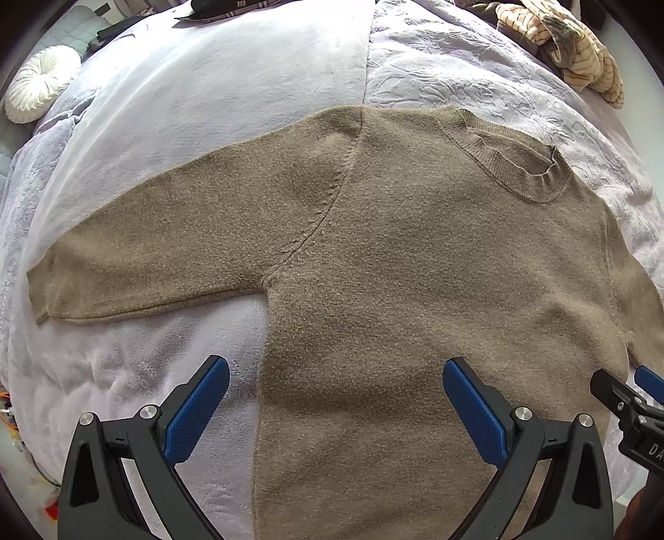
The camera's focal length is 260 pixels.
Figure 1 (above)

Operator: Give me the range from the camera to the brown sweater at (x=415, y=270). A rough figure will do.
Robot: 180 mm
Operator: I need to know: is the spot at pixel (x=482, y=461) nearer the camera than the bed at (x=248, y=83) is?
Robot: yes
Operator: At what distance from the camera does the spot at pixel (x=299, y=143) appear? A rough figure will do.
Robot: 201 mm
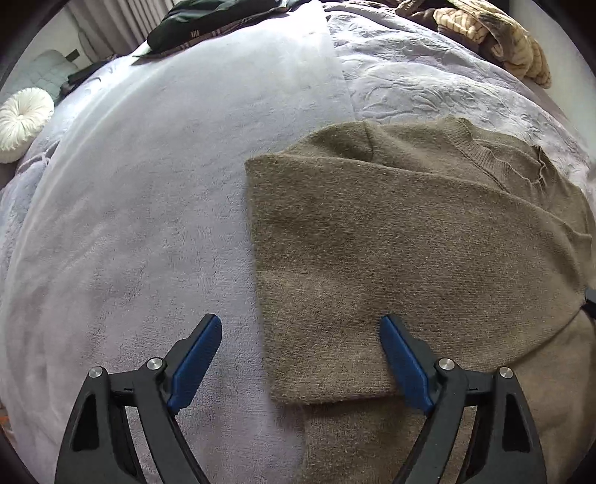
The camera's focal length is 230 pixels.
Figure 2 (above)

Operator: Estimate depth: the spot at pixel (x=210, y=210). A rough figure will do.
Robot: 153 mm
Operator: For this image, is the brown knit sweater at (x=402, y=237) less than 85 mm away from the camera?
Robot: no
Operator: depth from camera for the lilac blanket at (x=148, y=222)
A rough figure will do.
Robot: 151 mm
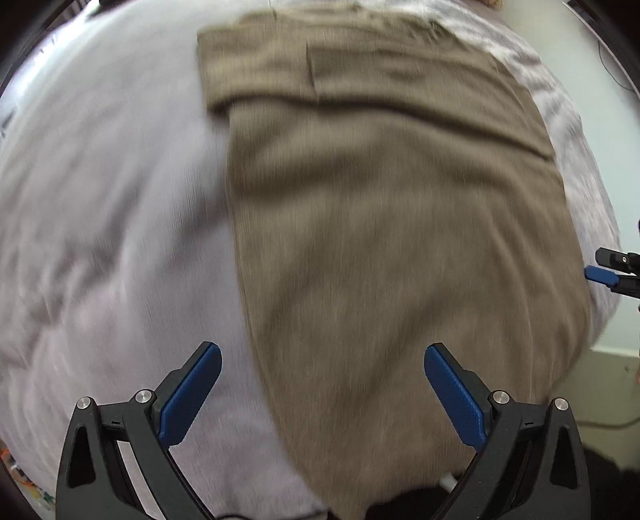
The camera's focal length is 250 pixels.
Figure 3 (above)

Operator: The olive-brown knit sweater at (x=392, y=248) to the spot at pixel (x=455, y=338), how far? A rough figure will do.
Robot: 79 mm
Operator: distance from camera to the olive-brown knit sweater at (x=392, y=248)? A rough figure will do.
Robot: 152 mm
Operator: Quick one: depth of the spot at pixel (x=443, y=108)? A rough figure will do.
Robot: 174 mm
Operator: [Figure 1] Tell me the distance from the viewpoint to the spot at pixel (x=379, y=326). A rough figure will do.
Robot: 172 mm
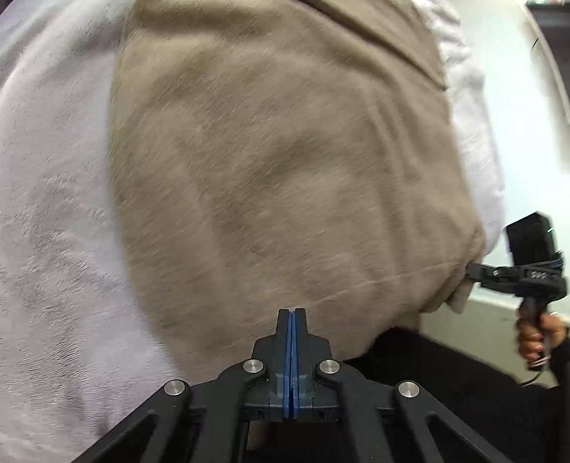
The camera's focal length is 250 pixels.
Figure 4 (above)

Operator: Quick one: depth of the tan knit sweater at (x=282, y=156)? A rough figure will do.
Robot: 152 mm
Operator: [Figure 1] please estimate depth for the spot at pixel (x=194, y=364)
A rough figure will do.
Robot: 175 mm
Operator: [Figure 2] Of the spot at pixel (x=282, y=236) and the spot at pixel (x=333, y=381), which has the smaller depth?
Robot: the spot at pixel (x=333, y=381)
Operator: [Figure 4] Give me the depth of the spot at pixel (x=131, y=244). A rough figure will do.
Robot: 109 mm
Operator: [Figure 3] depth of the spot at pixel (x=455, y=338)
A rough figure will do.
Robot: 154 mm
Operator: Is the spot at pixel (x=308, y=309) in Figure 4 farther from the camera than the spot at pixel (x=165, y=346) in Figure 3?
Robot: yes
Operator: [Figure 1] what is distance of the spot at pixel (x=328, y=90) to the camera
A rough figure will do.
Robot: 219 mm
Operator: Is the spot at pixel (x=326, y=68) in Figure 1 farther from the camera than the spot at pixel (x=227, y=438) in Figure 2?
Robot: yes
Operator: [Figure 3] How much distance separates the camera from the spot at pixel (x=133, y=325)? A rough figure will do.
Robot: 123 mm
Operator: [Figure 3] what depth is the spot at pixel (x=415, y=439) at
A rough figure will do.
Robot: 141 mm
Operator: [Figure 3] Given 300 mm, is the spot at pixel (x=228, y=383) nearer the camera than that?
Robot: yes
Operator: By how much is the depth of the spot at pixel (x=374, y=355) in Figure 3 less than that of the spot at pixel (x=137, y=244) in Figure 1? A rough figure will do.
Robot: 44 mm
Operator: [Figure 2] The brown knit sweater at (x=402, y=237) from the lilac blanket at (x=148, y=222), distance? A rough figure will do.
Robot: 181 mm
